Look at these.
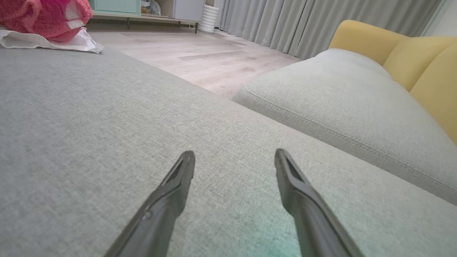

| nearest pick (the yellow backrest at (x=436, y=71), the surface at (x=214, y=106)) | the surface at (x=214, y=106) |
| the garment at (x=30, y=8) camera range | 24.7 cm |
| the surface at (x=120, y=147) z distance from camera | 13.6 cm |
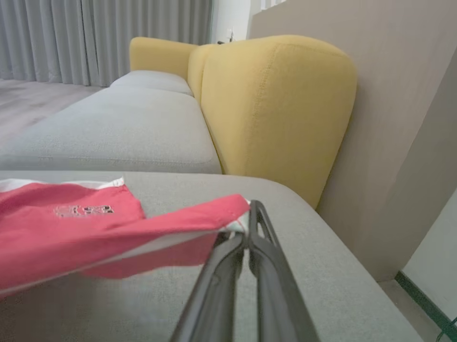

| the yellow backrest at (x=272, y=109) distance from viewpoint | 59.4 cm |
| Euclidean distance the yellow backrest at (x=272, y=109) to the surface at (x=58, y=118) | 64.1 cm |
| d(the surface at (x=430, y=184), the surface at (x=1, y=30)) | 433.9 cm |
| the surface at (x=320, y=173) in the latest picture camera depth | 70.9 cm |
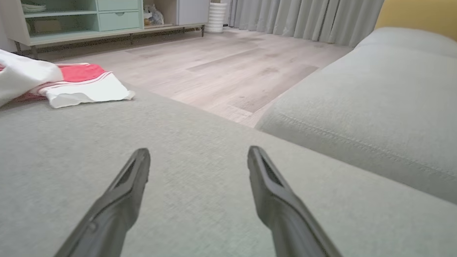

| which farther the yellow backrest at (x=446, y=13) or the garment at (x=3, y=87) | the yellow backrest |
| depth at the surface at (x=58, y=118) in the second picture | 74.6 cm |
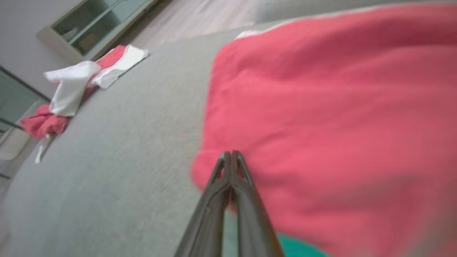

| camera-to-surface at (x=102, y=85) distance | 34.9 cm |
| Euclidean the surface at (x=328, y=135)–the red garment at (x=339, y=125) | 0.6 cm |
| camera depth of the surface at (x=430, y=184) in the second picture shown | 57.3 cm |
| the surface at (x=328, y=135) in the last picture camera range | 8.0 cm |
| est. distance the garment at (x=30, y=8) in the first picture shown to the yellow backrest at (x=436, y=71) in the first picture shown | 142.5 cm |
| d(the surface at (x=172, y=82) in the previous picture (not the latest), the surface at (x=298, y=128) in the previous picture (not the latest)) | 120.7 cm |
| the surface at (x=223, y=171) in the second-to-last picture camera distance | 23.5 cm |
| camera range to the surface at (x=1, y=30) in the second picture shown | 291.1 cm |
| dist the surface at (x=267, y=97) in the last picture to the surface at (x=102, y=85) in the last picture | 38.2 cm |
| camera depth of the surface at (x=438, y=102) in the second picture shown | 46.2 cm |
